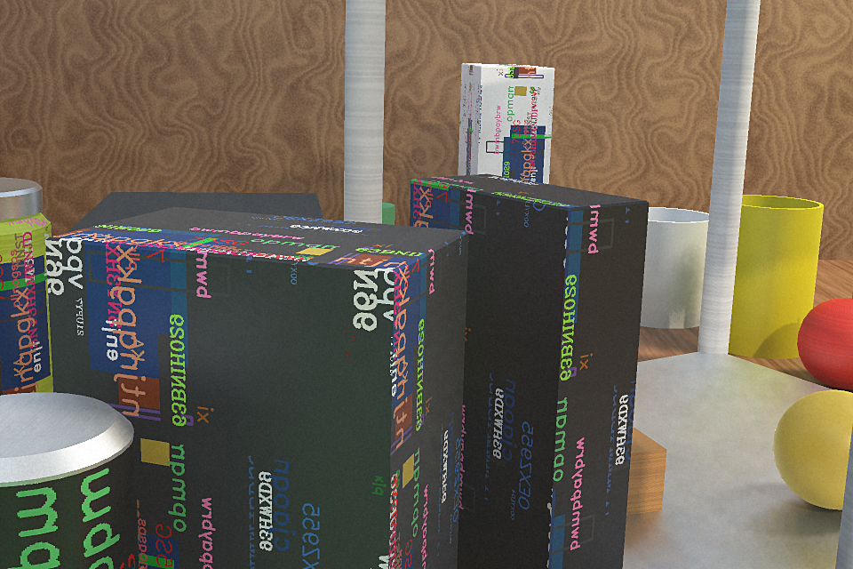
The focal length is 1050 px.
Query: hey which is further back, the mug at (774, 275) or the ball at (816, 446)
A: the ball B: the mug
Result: B
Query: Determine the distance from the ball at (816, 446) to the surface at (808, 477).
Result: 1.6 centimeters
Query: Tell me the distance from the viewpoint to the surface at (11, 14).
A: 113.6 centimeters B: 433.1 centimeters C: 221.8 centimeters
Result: A
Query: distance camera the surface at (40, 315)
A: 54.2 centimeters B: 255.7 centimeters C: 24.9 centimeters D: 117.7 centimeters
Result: A
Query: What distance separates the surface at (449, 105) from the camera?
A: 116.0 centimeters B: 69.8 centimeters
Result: A
